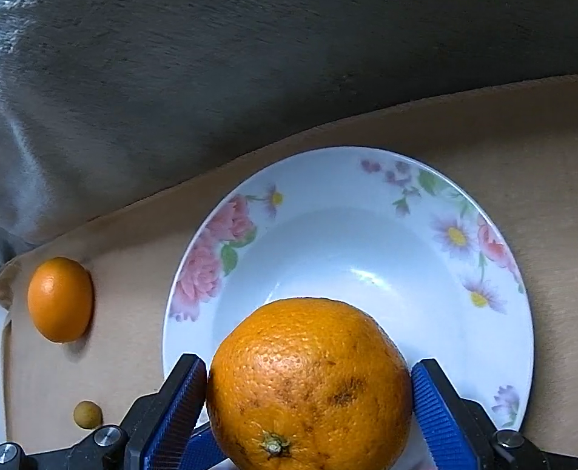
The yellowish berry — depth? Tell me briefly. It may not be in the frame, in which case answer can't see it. The camera sees the yellowish berry at a depth of 25.2 cm.
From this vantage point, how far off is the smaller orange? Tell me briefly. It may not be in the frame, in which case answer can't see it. In camera coordinates, the smaller orange has a depth of 27.1 cm.
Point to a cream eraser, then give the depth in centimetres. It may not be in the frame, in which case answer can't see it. can't see it
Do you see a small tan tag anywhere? no
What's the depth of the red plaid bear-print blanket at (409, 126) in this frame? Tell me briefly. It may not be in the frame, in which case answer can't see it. can't see it
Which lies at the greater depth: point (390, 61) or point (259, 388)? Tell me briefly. Of point (390, 61) and point (259, 388), the more remote from the camera is point (390, 61).
